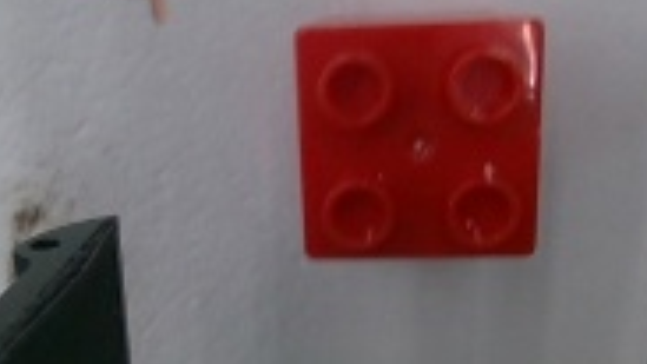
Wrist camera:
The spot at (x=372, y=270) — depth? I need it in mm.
148

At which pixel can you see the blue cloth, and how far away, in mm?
not found

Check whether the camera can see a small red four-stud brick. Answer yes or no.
yes

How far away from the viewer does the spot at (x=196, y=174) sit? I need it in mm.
146

